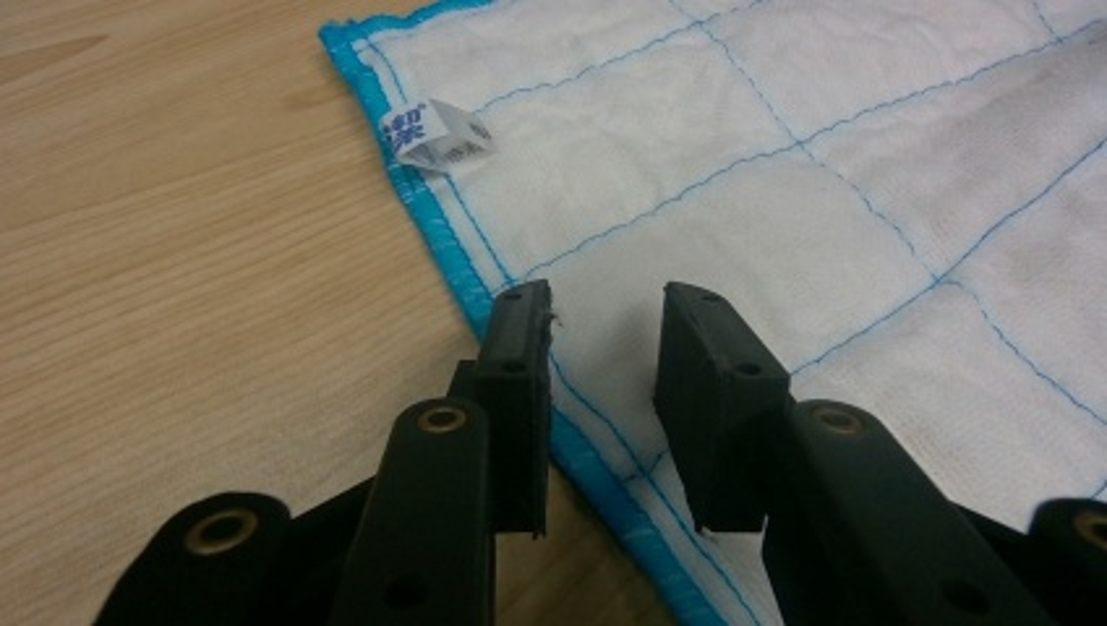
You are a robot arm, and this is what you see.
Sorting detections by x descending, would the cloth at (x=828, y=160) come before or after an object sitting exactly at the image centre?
Before.
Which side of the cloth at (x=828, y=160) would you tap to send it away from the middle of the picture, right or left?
Left.
